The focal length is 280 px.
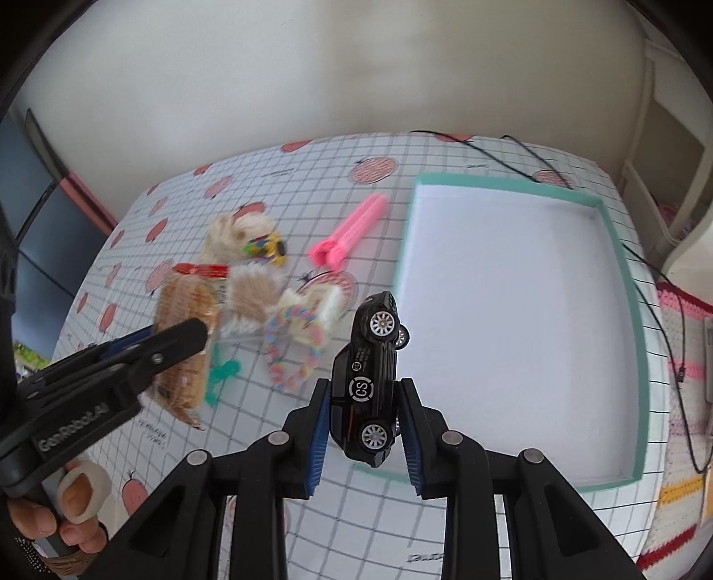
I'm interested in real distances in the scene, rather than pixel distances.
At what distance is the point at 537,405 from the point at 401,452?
0.111m

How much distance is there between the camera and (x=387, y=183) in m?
0.326

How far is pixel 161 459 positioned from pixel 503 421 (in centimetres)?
34.4

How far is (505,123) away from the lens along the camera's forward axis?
0.355 metres

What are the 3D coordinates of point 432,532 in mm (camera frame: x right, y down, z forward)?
(52, 158, 148)

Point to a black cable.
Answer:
[542,159]

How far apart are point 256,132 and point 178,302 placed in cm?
59.0

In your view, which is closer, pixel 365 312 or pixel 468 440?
pixel 468 440

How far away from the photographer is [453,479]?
0.200 feet

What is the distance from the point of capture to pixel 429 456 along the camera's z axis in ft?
0.225

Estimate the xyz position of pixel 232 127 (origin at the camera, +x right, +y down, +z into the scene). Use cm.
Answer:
(-31.7, -46.0, 50.4)

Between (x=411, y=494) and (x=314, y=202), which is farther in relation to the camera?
(x=314, y=202)

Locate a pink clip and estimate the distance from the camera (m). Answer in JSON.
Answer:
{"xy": [352, 232], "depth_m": 0.268}

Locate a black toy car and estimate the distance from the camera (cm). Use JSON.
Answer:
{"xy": [372, 370], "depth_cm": 10.4}

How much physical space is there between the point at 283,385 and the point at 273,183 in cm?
33.1

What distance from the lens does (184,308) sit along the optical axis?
13.1cm

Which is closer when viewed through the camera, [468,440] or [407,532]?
[468,440]

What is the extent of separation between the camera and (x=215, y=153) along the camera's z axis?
58.6cm

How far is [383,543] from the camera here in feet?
0.495

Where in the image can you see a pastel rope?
[299,339]

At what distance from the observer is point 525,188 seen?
0.243 m
